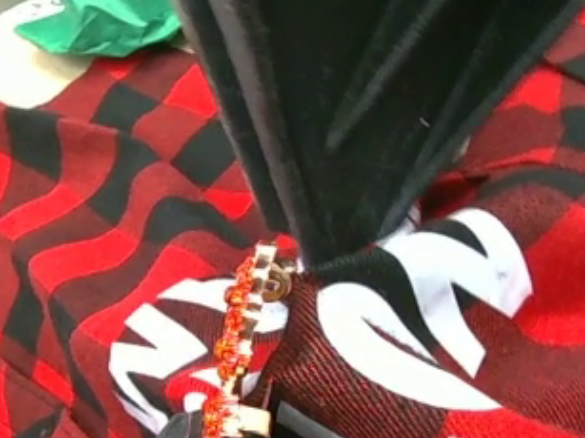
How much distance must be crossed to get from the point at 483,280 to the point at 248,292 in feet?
0.190

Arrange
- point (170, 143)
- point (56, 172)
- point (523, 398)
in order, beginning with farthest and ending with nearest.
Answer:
point (170, 143), point (56, 172), point (523, 398)

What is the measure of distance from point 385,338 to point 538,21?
5.9cm

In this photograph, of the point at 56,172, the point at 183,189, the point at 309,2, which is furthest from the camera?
the point at 56,172

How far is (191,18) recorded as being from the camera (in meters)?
0.153

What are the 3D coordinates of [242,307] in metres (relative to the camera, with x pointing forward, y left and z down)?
(0.123, 0.008, 0.015)

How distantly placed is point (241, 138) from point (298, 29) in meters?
0.043

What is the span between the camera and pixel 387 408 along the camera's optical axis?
4.49 inches

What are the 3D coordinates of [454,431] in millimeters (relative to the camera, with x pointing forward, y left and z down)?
(113, -25, 33)

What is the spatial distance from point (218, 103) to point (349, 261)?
4.8 cm

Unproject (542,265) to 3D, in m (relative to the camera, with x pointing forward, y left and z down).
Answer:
(0.171, -0.056, 0.011)

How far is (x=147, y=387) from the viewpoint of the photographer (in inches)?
6.33

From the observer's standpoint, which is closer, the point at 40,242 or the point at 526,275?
the point at 526,275

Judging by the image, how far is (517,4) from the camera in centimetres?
13.3

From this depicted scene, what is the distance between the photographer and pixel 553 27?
12.9 cm

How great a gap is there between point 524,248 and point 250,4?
0.290ft

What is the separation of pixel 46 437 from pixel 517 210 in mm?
193

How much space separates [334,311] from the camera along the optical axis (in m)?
0.125

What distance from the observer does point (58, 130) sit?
33.1 centimetres

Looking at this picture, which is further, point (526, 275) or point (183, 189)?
point (183, 189)

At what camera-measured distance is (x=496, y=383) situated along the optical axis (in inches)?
5.90

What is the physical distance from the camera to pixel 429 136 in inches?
5.77
